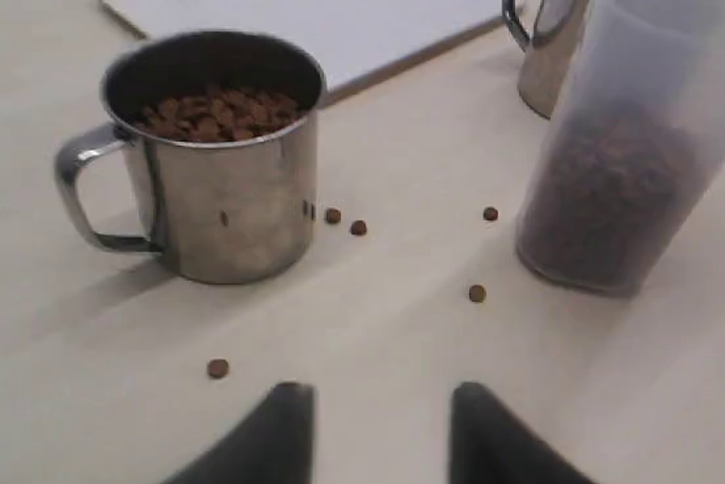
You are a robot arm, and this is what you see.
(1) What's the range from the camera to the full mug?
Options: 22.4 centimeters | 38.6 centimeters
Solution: 22.4 centimeters
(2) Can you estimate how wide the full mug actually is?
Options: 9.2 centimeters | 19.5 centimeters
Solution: 9.2 centimeters
